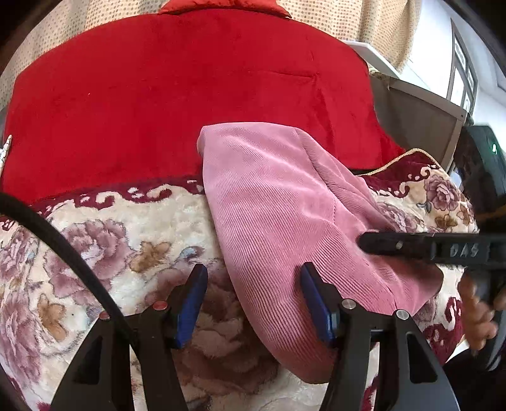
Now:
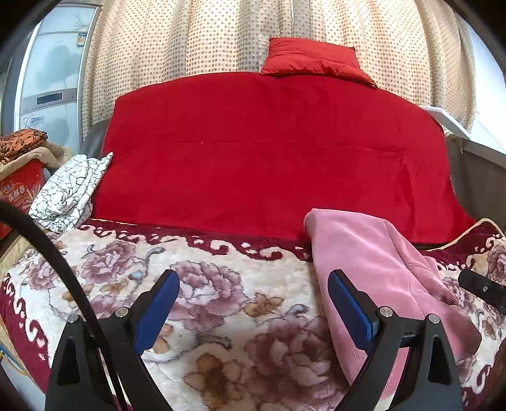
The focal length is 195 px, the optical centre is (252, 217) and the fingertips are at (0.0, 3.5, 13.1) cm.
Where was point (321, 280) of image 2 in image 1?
[213, 211]
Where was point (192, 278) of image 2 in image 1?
[77, 241]
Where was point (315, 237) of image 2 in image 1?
[204, 160]
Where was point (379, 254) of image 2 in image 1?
[290, 170]
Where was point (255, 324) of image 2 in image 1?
[143, 281]
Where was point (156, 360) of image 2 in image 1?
[60, 351]
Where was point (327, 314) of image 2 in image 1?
[223, 253]
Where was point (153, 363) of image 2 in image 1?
[58, 355]
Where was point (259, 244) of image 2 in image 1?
[148, 186]
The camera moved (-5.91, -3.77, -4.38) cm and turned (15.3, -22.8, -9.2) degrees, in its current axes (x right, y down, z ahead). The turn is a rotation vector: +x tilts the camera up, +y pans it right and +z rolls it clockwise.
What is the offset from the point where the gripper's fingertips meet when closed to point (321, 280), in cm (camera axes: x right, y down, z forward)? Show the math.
In image 1: (213, 211)
Lens distortion: too large to triangulate
Depth ≈ 25.2 cm
Right of the camera ≈ 9.7 cm
Down from the camera ≈ 8.9 cm
Offset = (right, down, depth) − fingertips = (9.7, 8.9, 25.2) − (0.0, 3.5, 13.1) = (9.7, 5.4, 12.1) cm
Is that point where the fingertips would close? no
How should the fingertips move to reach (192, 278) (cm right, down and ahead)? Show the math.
In image 1: (77, 241)
Lens distortion: too large to triangulate
Depth ≈ 29.0 cm
Right of the camera ≈ -9.6 cm
Down from the camera ≈ 9.6 cm
Offset = (right, down, depth) − fingertips = (-9.6, 9.6, 29.0) − (0.0, 3.5, 13.1) = (-9.6, 6.1, 15.9) cm
Is that point where the fingertips would close? no
